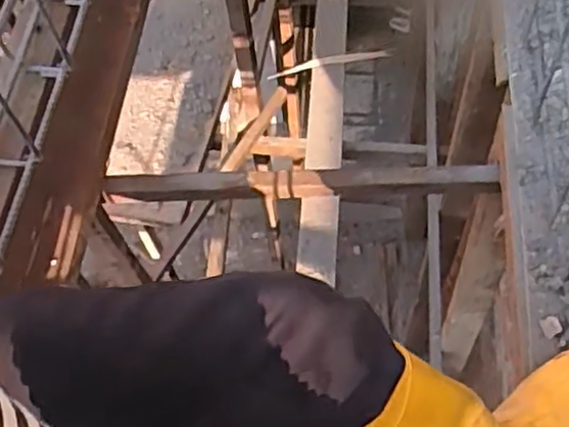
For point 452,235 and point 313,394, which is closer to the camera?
point 313,394

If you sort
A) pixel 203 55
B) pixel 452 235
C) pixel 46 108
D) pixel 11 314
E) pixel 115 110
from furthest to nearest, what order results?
1. pixel 203 55
2. pixel 452 235
3. pixel 115 110
4. pixel 46 108
5. pixel 11 314

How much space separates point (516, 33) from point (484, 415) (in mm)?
569

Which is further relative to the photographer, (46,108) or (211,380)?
(46,108)

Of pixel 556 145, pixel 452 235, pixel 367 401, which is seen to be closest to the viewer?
pixel 367 401

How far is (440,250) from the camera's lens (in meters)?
2.150

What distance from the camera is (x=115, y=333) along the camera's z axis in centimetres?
39.3

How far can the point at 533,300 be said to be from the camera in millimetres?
807

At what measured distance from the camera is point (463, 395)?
602 millimetres

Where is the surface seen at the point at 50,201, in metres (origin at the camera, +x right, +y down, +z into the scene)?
(-0.336, -0.018, 1.012)

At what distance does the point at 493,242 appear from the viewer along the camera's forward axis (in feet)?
4.478

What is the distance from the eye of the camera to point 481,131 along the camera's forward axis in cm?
165.7

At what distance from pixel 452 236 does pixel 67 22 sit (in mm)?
1385

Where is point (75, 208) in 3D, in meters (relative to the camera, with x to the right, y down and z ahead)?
(-0.306, -0.007, 1.030)

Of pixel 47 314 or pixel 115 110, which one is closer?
pixel 47 314

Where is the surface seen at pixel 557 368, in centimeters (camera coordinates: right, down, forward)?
(28.0, 15.8, 71.9)

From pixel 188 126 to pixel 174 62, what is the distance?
0.329 metres

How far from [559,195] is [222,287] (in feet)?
1.787

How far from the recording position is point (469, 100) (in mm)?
1615

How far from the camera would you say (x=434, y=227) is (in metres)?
2.091

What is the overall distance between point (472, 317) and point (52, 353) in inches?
54.63

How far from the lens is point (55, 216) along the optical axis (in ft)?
3.310

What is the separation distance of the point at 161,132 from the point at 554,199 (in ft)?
5.230
